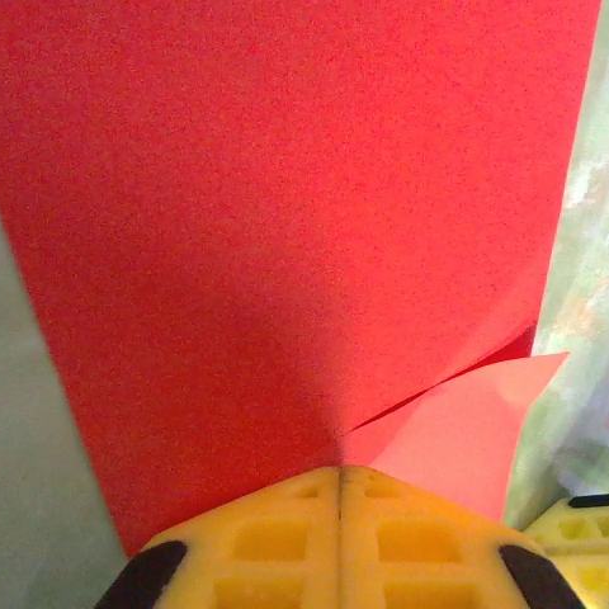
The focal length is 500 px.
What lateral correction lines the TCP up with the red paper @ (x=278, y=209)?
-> Left 0.8 centimetres
